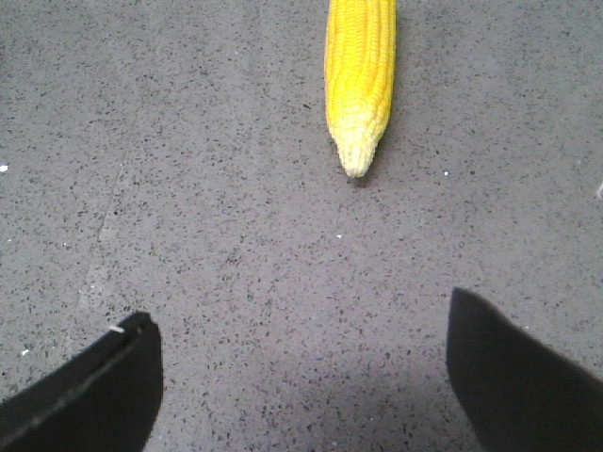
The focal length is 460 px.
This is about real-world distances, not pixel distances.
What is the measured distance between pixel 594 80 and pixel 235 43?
0.28m

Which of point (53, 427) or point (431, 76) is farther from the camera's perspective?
point (431, 76)

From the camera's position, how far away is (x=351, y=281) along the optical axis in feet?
0.89

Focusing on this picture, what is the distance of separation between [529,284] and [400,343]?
85 millimetres

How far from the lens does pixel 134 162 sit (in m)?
0.32

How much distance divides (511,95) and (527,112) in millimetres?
19

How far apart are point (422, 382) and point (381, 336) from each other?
31 millimetres

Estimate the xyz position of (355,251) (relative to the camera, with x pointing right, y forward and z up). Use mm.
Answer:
(35, 282, -22)

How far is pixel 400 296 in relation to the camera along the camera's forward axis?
26.7cm

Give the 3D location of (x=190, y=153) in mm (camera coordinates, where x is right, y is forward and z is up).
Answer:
(-75, 323, 43)

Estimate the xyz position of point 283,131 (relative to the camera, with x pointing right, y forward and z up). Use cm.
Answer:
(-1.1, 33.3, 6.0)

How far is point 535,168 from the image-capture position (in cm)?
31.5

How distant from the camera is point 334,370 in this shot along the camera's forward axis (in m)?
0.25

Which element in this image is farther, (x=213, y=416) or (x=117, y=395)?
(x=213, y=416)

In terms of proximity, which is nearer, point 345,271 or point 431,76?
point 345,271

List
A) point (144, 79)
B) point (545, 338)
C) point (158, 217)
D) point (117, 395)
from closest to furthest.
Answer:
point (117, 395) → point (545, 338) → point (158, 217) → point (144, 79)

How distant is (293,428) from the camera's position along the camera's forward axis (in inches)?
9.11

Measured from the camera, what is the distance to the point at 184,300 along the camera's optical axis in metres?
0.27

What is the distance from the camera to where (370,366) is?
0.25 m

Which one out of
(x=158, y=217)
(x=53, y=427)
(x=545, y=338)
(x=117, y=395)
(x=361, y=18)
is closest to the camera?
(x=53, y=427)

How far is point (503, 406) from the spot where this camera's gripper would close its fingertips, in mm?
45

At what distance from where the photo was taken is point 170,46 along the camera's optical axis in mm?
381

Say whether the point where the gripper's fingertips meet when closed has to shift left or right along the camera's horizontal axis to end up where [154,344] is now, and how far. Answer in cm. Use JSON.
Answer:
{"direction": "left", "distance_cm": 3.7}

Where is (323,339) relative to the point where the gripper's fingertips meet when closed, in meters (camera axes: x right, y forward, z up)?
(0.011, 0.138, -0.036)

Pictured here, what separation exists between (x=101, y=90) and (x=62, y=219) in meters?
0.11

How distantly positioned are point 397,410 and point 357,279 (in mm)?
73

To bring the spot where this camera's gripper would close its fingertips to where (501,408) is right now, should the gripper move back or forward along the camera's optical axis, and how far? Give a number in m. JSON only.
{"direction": "back", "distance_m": 0.025}
